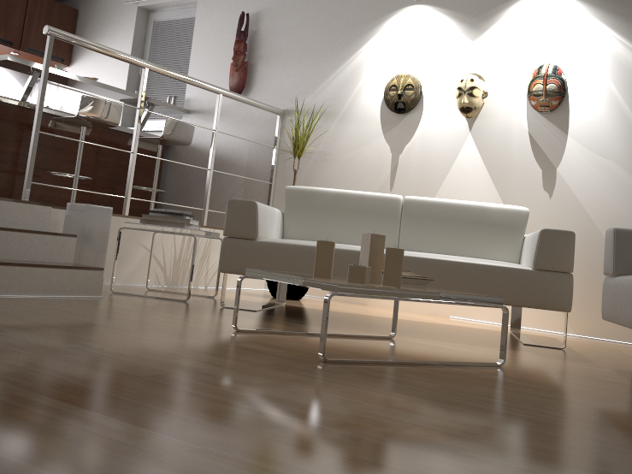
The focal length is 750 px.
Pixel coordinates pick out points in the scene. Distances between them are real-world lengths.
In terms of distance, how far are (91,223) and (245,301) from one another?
1.04 metres

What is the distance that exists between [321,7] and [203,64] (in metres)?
1.35

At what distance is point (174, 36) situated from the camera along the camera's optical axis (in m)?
7.23

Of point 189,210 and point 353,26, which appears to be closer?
point 353,26

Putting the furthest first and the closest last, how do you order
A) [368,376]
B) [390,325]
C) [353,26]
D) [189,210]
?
1. [189,210]
2. [353,26]
3. [390,325]
4. [368,376]

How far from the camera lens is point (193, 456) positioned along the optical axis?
1.24 meters

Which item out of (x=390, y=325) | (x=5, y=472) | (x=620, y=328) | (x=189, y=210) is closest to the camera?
(x=5, y=472)

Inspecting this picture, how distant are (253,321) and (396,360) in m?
1.07

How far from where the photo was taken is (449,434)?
1.60 meters

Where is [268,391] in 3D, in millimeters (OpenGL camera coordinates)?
(-113, -366, -1850)

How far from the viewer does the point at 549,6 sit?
4.98 m

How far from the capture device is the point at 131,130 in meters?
6.49

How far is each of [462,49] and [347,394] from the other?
3.94 m

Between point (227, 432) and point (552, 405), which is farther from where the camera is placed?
point (552, 405)

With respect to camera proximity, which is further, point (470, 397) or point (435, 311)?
point (435, 311)

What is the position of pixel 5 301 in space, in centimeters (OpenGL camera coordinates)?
(-131, -27, -320)

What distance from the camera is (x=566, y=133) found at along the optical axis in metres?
4.87

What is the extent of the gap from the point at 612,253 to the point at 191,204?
14.1 ft

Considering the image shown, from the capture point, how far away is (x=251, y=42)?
21.2 feet

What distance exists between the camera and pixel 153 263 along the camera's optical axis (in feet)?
16.9

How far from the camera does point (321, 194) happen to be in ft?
14.9

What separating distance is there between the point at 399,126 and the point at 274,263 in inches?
83.2

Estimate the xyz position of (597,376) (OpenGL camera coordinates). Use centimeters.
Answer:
(103, -51, -284)
